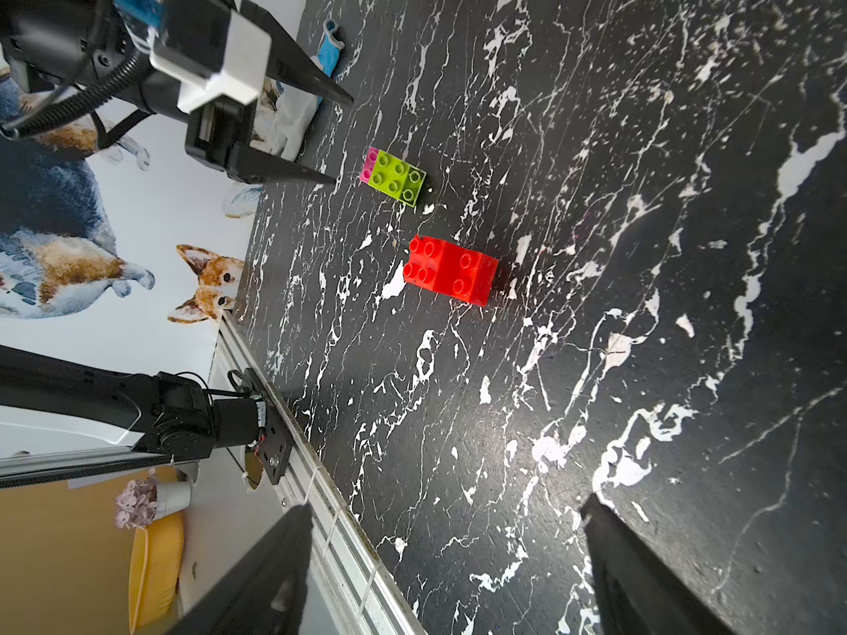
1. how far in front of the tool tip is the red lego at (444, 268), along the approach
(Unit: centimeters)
around 16.1 cm
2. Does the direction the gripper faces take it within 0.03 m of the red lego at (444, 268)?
yep
